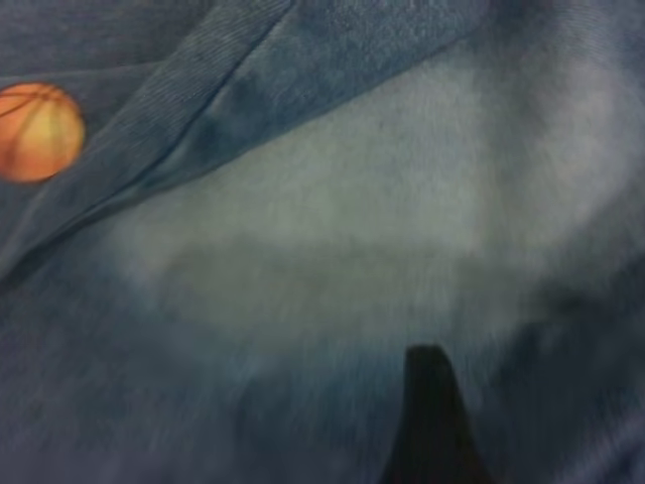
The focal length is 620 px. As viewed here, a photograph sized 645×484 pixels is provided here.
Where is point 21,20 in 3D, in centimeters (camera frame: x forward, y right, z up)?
(18.8, -9.3, 6.9)

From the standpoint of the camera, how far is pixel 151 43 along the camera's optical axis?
19.1 centimetres

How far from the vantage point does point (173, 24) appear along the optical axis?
19.3cm

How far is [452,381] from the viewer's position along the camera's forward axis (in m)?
0.109

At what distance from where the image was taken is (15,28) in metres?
0.187

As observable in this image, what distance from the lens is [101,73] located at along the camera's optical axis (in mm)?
187

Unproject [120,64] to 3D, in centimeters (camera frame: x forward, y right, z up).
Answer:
(18.8, -6.3, 5.6)

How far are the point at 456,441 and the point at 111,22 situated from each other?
16.4 cm

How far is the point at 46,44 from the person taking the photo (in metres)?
0.187

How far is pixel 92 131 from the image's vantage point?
0.182 meters

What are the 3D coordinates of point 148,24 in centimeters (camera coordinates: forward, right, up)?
(19.2, -5.5, 6.9)

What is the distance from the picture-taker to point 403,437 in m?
0.093

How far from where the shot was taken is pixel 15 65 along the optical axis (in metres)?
0.184
